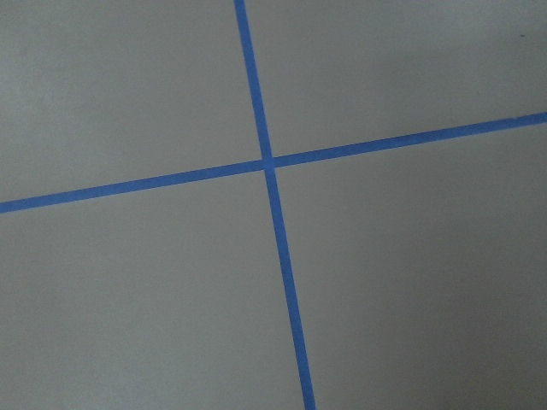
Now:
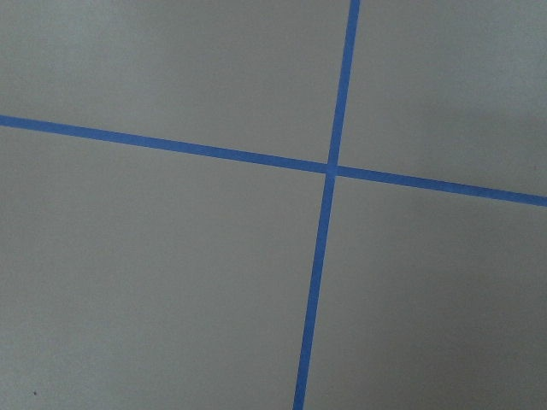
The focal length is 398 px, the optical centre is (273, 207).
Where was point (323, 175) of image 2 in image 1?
[262, 172]
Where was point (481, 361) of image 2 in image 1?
[484, 310]
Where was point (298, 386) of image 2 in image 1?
[304, 391]
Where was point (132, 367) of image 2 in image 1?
out of view
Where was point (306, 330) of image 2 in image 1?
[294, 333]
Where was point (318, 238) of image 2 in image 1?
[277, 237]
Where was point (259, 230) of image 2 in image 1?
[215, 247]
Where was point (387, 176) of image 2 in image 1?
[327, 151]
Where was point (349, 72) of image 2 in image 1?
[256, 59]
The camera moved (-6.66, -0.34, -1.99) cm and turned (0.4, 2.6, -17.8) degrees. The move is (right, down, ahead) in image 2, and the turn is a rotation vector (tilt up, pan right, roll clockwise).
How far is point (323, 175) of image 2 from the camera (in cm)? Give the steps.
In image 1: (262, 172)
Lens distortion: small
Without the rotation = (262, 172) rotated by (-0.4, -2.6, 17.8) degrees = (255, 170)
Parallax in x = 255 - 323 = -68 px
Pixels from centre = 255 - 273 = -18 px
Depth = (focal length * move right - pixels from centre * move ahead) / parallax = (398 * (-6.66) - (-18) * (-1.99)) / (-68) = (-2650.68 - 35.82) / (-68) = -2686.5 / (-68) = 39.5 cm
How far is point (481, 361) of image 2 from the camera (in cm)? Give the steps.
In image 1: (484, 310)
Lens distortion: small
Without the rotation = (484, 310) rotated by (-0.4, -2.6, 17.8) degrees = (421, 367)
Parallax in x = 421 - 481 = -60 px
Pixels from centre = 421 - 273 = 148 px
Depth = (focal length * move right - pixels from centre * move ahead) / parallax = (398 * (-6.66) - 148 * (-1.99)) / (-60) = (-2650.68 - (-294.52)) / (-60) = -2356.16 / (-60) = 39.3 cm
